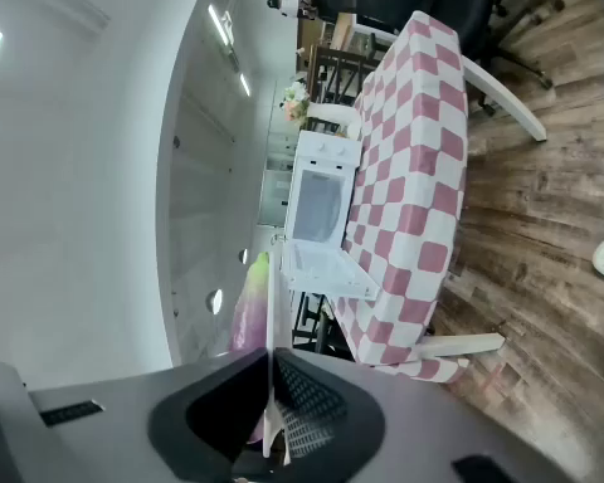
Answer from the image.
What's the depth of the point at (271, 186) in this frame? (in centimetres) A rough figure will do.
564 cm
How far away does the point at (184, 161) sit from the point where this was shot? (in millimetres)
2997 mm
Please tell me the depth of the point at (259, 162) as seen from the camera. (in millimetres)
5268 mm
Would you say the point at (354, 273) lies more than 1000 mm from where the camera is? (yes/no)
No
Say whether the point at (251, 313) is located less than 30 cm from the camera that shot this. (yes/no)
Yes
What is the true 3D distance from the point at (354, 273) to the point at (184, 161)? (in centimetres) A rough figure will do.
371 cm
